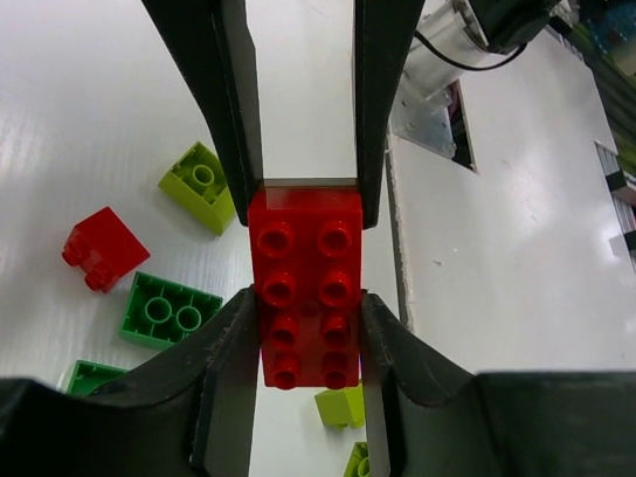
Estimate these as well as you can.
Is the surface at (567, 185) nearer than 150cm to the camera or not? Write 1 for yes and 0 for no. -> 1
Is the surface at (88, 234) nearer than 12cm to the camera or not? Write 1 for yes and 0 for no. -> 0
Is the surface at (128, 278) nearer than 10cm to the camera or not? Write 1 for yes and 0 for no. -> 0
Is the surface at (19, 109) nearer than 10cm to the camera or not? Write 1 for yes and 0 for no. -> 0
Is the surface at (147, 297) nearer than 46cm to the camera or not? Write 1 for yes and 0 for no. -> 1
Is the surface at (11, 347) nearer than 49cm to the camera or not? Write 1 for yes and 0 for no. -> 1
Is the surface at (394, 389) more than 13cm from where the picture was taken? Write 1 for yes and 0 for no. -> 0
